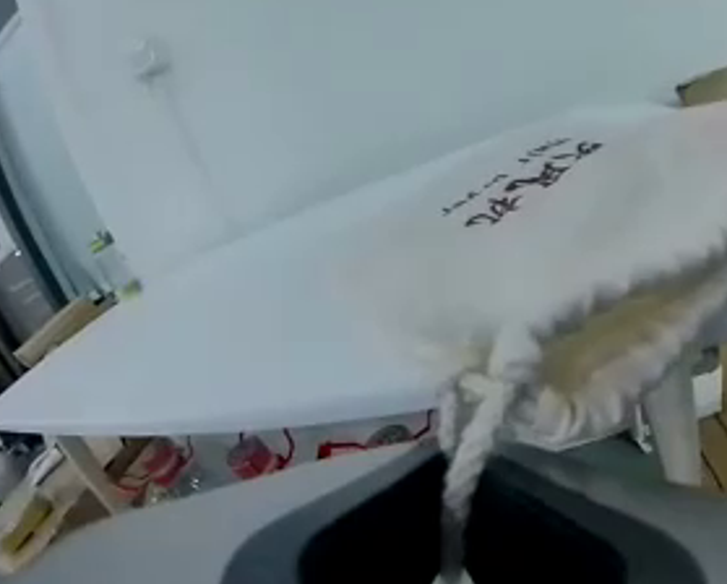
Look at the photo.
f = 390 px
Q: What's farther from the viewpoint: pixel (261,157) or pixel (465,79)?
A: pixel (261,157)
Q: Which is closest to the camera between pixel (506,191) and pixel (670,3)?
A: pixel (506,191)
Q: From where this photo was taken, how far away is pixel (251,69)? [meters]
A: 0.809 m
